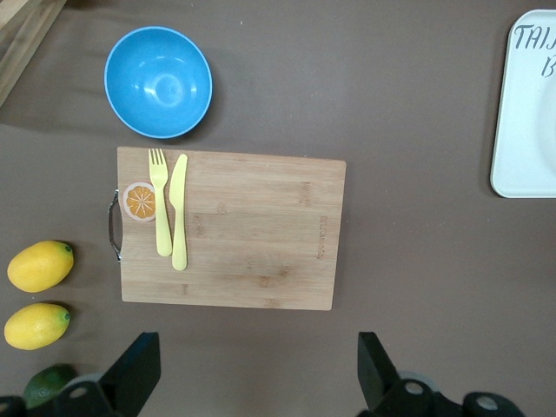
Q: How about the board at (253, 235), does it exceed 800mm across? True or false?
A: False.
